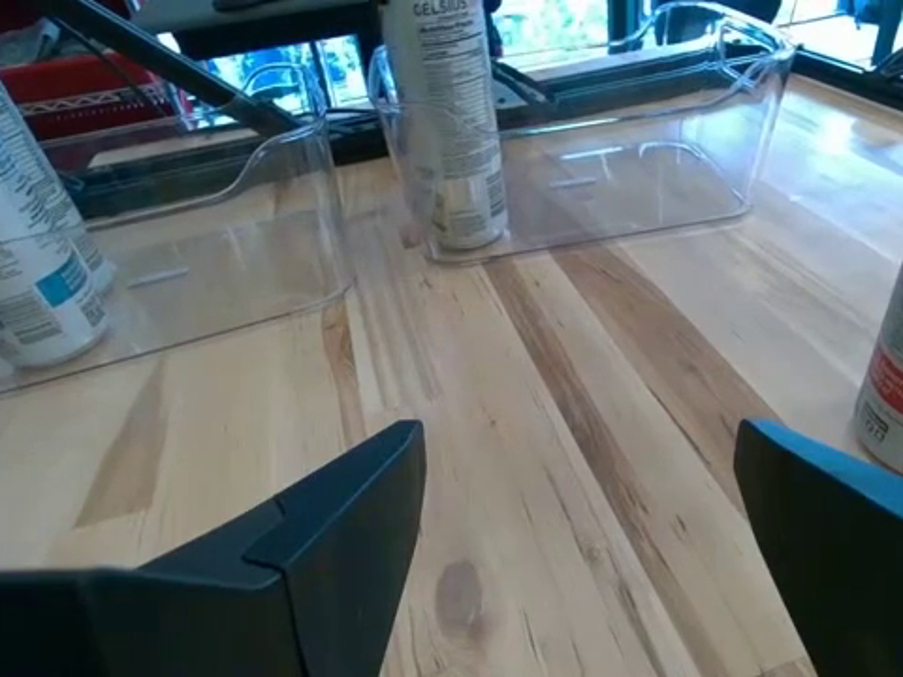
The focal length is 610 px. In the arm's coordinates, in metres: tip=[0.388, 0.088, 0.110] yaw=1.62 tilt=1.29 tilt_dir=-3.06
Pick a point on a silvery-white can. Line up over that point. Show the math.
Silvery-white can: pixel (6, 266)
Going straight down, the gripper lands: below the picture
Error right in the picture ~ -0.282 m
Error up in the picture ~ 0.190 m
Picture right, in the arm's axes = (cos(yaw), sin(yaw)) = (cos(1.62), sin(1.62)) = (-0.049, 0.999)
Picture up, in the arm's axes = (-sin(yaw), cos(yaw)) = (-0.999, -0.049)
Move = error right * picture right + error up * picture up = -0.282 * (-0.049, 0.999) + 0.190 * (-0.999, -0.049) = (-0.176, -0.291) m
Target = tip + move = (0.388, 0.088) + (-0.176, -0.291) = (0.212, -0.203) m
Distance to move = sqrt((-0.176)**2 + (-0.291)**2) = 0.340 m
Lined up before the move (within 0.02 m)? 0.340 >= 0.02, so no
